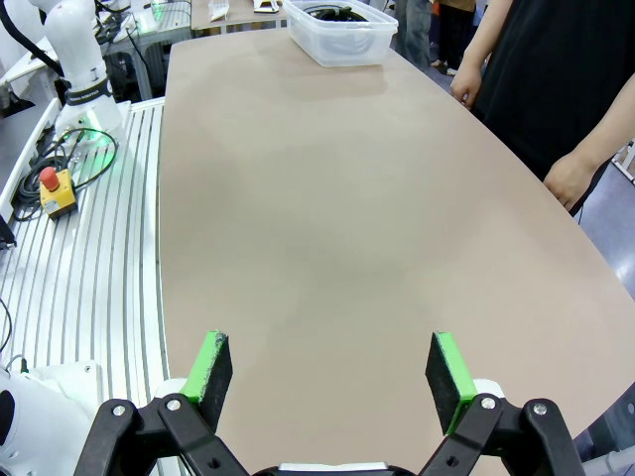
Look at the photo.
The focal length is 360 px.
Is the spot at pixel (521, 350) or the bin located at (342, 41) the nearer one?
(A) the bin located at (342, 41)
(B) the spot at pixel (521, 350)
B
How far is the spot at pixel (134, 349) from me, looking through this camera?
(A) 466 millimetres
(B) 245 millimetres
A
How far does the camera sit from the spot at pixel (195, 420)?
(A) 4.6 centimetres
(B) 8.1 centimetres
B
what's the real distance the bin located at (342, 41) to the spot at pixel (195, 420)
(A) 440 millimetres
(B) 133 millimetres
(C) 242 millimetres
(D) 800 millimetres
D
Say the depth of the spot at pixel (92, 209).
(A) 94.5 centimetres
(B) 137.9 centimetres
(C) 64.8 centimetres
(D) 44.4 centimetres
C
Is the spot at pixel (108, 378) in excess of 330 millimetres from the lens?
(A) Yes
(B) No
A
